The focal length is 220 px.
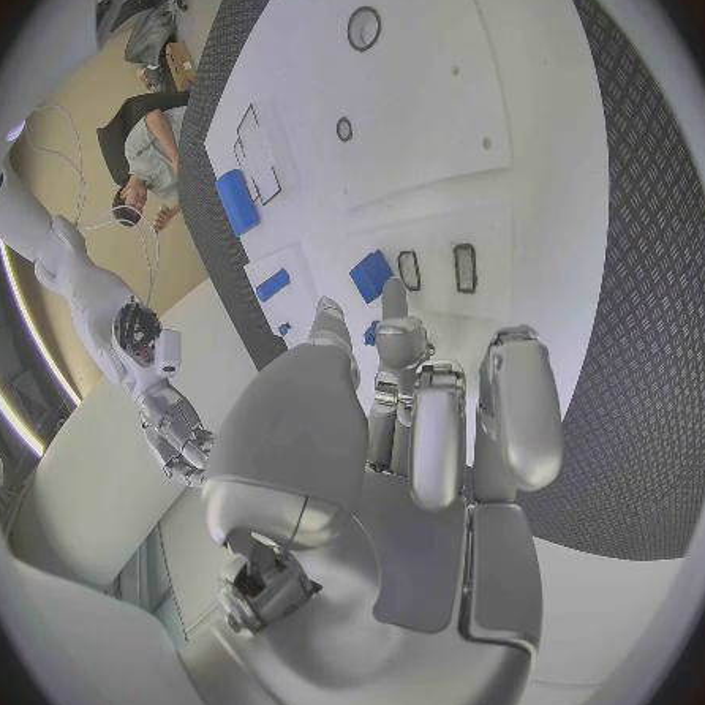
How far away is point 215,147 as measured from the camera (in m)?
0.195

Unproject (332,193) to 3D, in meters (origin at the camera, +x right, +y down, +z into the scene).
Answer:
(-0.014, -0.092, 0.138)

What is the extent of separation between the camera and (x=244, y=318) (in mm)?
481

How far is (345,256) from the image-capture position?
0.548ft

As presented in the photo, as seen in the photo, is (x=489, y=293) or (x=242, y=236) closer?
(x=489, y=293)

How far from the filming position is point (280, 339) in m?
0.387

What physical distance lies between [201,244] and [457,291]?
57.9cm

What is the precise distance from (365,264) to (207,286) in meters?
1.493

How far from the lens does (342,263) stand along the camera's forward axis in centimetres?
17.3

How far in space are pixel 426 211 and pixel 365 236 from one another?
0.159 ft

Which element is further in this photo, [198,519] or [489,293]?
[198,519]

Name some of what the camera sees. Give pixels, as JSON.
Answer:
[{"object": "board", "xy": [444, 95]}]

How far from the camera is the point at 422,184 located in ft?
0.315

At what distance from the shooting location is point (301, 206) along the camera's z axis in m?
0.168

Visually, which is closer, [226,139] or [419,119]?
[419,119]

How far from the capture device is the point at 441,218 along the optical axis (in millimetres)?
102

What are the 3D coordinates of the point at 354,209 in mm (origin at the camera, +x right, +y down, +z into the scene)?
(2, -80, 137)

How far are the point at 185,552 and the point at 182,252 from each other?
1497 mm
